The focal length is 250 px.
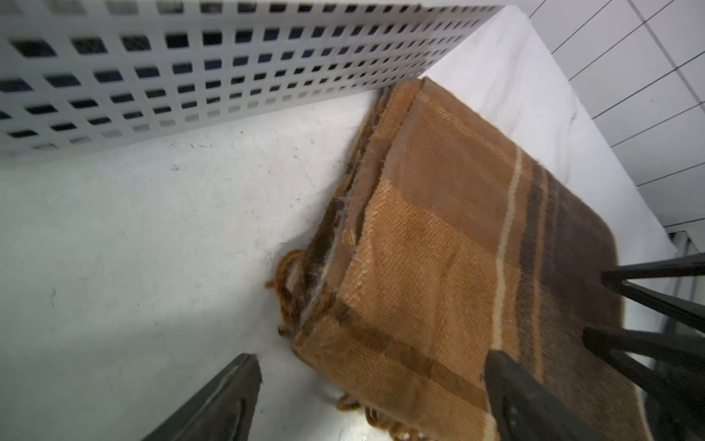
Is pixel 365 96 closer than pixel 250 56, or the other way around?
pixel 250 56

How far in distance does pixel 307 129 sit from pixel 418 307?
0.129 metres

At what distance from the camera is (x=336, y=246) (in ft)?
0.405

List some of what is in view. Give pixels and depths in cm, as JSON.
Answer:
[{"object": "basket wall", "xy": [191, 76], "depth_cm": 9.9}]

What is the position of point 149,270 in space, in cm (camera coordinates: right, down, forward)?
(-9.7, 2.2, 11.5)

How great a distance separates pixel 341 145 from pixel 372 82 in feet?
0.180

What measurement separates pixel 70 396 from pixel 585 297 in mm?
313

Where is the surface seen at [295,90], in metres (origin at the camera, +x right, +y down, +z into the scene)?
(-0.037, -0.072, 0.148)

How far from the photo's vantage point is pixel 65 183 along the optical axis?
4.39 inches

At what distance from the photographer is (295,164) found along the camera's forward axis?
161 millimetres

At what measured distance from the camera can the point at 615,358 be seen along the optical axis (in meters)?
0.165

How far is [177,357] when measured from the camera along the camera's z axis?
0.110 m

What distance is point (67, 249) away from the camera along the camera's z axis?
0.346ft

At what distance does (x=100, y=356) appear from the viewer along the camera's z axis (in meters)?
0.101

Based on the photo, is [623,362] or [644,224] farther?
[644,224]

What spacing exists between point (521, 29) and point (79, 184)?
0.576 m

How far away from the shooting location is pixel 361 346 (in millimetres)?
110

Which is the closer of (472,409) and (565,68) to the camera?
(472,409)
